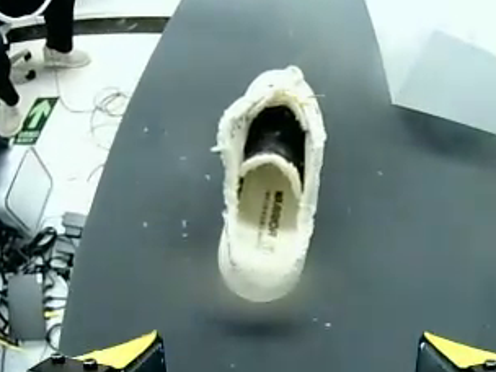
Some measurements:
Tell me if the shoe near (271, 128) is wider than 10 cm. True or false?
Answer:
false
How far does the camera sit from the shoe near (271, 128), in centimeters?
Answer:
Somewhere near 32.5 cm.
